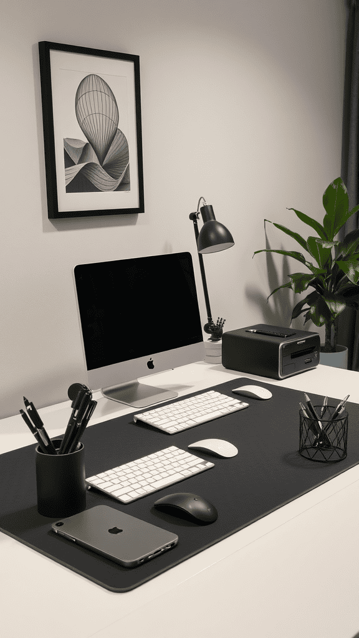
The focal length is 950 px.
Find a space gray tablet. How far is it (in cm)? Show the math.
Pixel: (116, 534)
Endpoints: (53, 523), (173, 546)
Size in pixels = √((173 - 53)² + (546 - 523)²) = 122 px
True size ≈ 21.3 cm
Distance = focal length × true size / size in pixels = 950 × 21.3 / 122 = 165.9 cm
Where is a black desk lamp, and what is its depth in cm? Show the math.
Pixel: (205, 245)
Endpoints: (202, 197), (214, 340)
Size in pixels = √((214 - 202)² + (340 - 197)²) = 144 px
True size ≈ 37.5 cm
Distance = focal length × true size / size in pixels = 950 × 37.5 / 144 = 247.4 cm
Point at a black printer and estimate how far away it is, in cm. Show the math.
Pixel: (270, 350)
Endpoints: (222, 349), (318, 351)
Size in pixels = √((318 - 222)² + (351 - 349)²) = 96 px
True size ≈ 26.2 cm
Distance = focal length × true size / size in pixels = 950 × 26.2 / 96 = 259.3 cm
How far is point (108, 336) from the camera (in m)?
2.273
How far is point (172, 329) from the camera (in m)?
2.432
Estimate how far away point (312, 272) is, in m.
3.203
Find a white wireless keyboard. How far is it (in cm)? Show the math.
Pixel: (148, 473)
Endpoints: (90, 486), (213, 463)
Size in pixels = √((213 - 90)² + (486 - 463)²) = 125 px
True size ≈ 24.8 cm
Distance = focal length × true size / size in pixels = 950 × 24.8 / 125 = 188.5 cm
